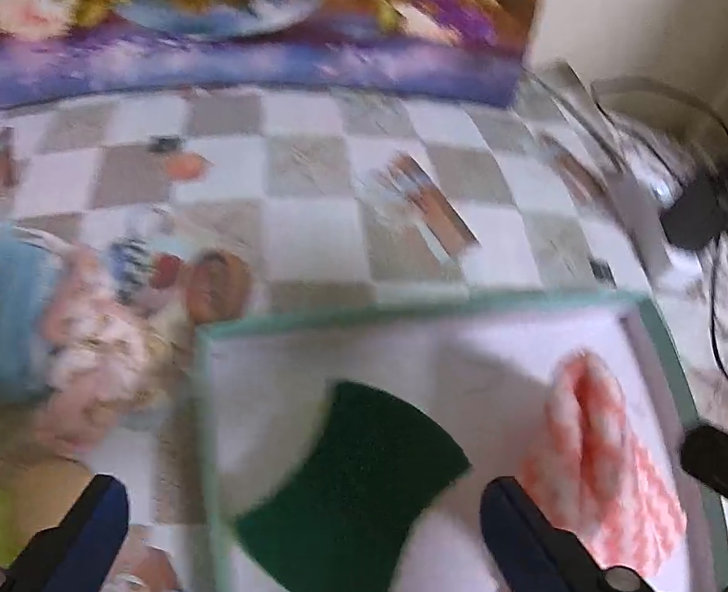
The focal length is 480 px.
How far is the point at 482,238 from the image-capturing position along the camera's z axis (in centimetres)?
32.7

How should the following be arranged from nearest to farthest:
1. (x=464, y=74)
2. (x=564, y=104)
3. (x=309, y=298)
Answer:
(x=309, y=298), (x=464, y=74), (x=564, y=104)

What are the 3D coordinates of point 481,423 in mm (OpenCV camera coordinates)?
(66, 68, 251)

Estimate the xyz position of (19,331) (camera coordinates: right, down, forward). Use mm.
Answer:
(-167, 13, 189)

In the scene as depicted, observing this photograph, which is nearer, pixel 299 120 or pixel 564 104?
pixel 299 120

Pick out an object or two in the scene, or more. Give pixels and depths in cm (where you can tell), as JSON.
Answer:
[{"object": "checked tabletop", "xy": [320, 190], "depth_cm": 32.1}, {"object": "pink-and-white zigzag fluffy cloth", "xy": [603, 471], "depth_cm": 18.9}, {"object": "dark green curved scouring sponge", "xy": [355, 502], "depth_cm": 18.7}, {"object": "shallow mint-rimmed white tray", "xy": [218, 439]}]

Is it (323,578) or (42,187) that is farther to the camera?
(42,187)

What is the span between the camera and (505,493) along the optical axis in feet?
0.330

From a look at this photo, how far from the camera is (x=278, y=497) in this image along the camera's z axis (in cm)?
18.2

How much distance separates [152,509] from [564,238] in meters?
0.335

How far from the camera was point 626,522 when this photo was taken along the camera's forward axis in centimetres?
18.8

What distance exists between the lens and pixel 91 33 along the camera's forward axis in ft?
1.028

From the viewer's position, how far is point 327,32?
1.194ft

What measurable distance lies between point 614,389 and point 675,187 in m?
0.397

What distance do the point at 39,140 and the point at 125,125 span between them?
0.078 m

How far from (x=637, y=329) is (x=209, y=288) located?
11.45 inches

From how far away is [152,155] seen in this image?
31.7 cm

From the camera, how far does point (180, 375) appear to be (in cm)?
23.5
